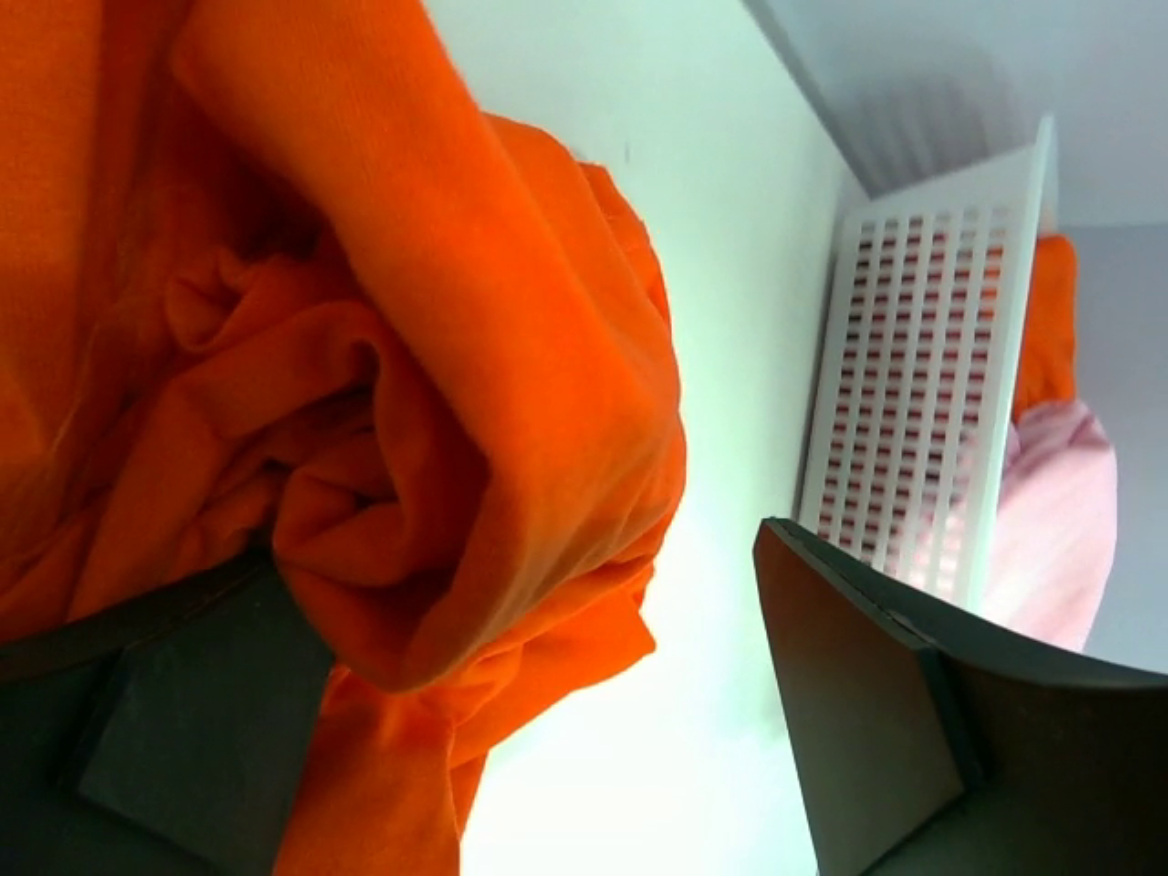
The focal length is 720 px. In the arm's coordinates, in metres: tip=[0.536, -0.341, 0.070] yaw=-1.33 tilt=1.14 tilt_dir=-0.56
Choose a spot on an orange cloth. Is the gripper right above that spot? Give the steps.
Orange cloth: pixel (325, 311)
Spot straight below the gripper: (402, 500)
Error right in the picture ≈ -0.052 m
Error up in the picture ≈ 0.046 m
Picture right, in the arm's axes = (cos(yaw), sin(yaw)) = (cos(-1.33), sin(-1.33)) = (0.238, -0.971)
Picture up, in the arm's axes = (-sin(yaw), cos(yaw)) = (0.971, 0.238)
Move = error right * picture right + error up * picture up = -0.052 * (0.238, -0.971) + 0.046 * (0.971, 0.238) = (0.032, 0.061) m
New position = tip + move = (0.536, -0.341) + (0.032, 0.061) = (0.568, -0.280) m
Distance to move = sqrt(0.032^2 + 0.061^2) = 0.069 m
Lined up (within 0.02 m)? 0.069 >= 0.02, so no
